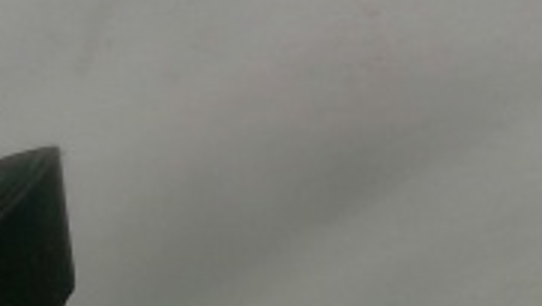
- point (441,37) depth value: 0.155 meters
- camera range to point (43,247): 0.094 meters
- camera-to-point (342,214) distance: 0.165 meters
